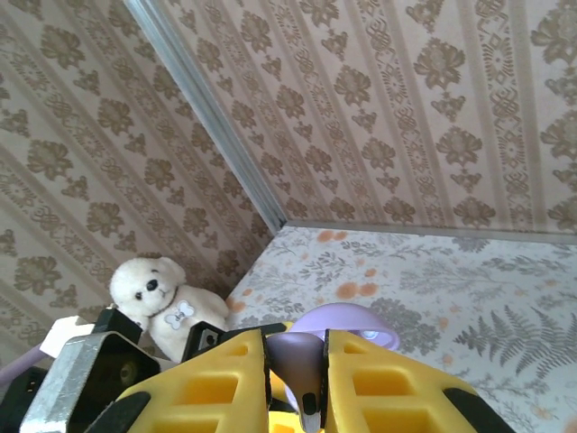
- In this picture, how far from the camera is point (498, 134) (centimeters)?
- 50.4cm.
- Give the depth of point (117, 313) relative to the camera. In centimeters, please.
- 16.9cm.
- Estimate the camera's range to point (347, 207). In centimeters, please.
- 80.1cm.
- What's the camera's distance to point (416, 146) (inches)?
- 23.3in.
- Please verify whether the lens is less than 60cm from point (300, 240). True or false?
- False.
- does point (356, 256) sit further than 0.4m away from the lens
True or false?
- True.
